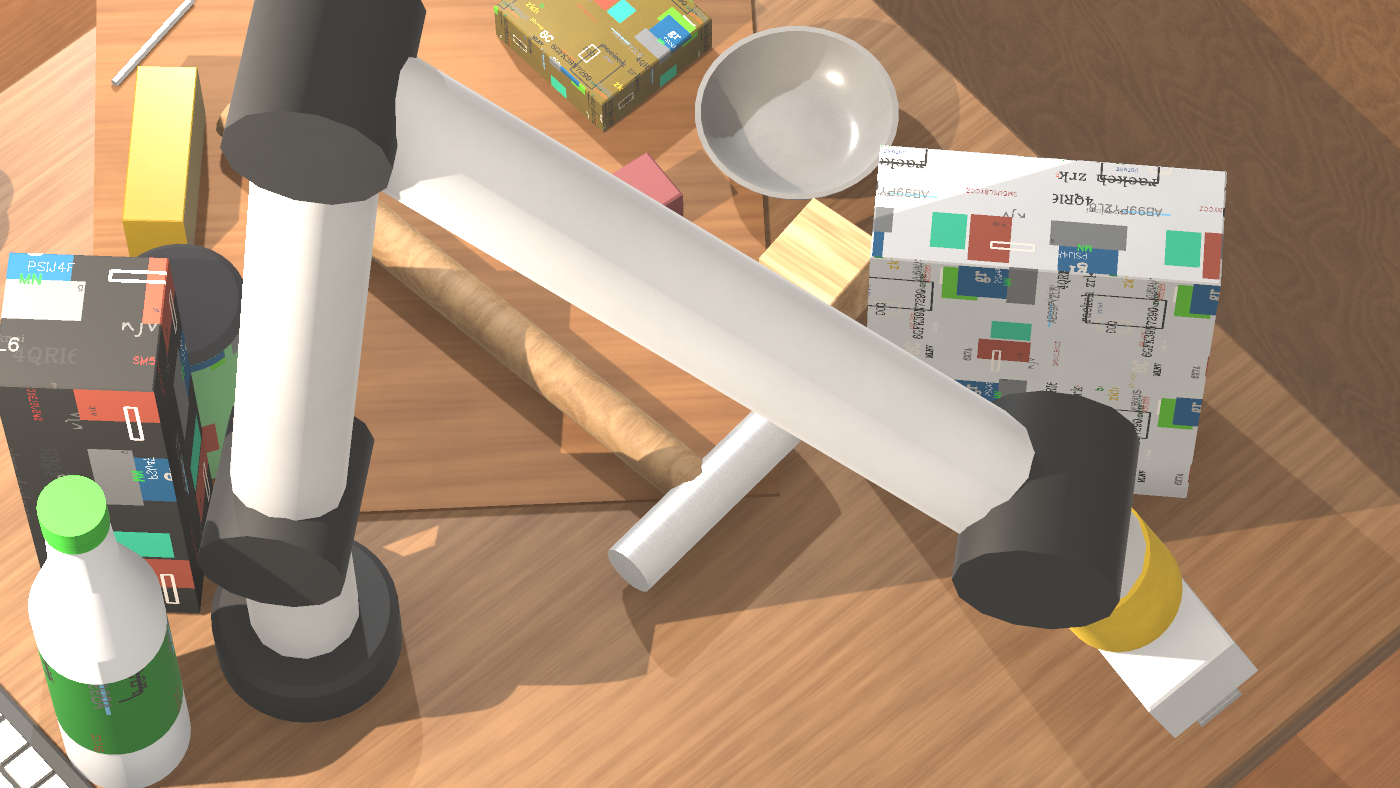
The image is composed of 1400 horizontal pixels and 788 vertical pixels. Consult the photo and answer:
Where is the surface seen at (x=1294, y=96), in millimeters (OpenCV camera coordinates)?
(328, -164, 2841)

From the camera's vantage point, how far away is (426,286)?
8.268 ft

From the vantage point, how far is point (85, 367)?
2.271 m

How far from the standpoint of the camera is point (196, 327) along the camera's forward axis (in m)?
2.393

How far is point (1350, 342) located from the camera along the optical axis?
9.760 feet

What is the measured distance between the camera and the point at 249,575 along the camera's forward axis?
2.316m

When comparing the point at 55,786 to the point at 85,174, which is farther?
the point at 85,174

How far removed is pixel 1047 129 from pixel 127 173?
78.2 centimetres

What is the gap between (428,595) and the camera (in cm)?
246.5

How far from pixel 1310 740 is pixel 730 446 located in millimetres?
792

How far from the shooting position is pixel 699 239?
2027mm

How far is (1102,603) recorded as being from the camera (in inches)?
81.47

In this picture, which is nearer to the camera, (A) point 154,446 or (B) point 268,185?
(B) point 268,185

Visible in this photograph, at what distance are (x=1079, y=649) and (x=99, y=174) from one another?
0.548 metres

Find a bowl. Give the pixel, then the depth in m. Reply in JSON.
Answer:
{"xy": [796, 112], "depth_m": 2.586}

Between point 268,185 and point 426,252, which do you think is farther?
point 426,252

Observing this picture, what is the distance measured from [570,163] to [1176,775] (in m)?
0.558

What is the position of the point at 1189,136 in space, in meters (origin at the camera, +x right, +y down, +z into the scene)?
(0.283, -0.149, 2.978)
